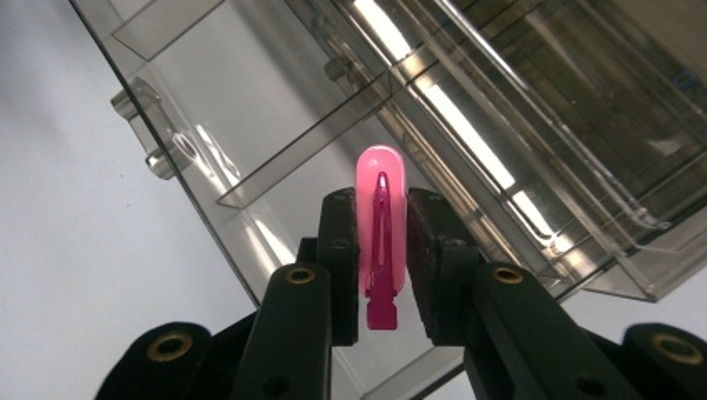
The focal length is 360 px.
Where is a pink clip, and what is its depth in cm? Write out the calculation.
Position in the image: (379, 169)
Endpoints: (381, 147), (381, 329)
Size in the image = 329 − 147 = 182 px
True size ≈ 4.6 cm
Distance = focal length × true size / size in the image = 360 × 4.6 / 182 = 9.1 cm
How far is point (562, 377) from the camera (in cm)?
4.9
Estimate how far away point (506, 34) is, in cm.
19.3
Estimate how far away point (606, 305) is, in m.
0.17
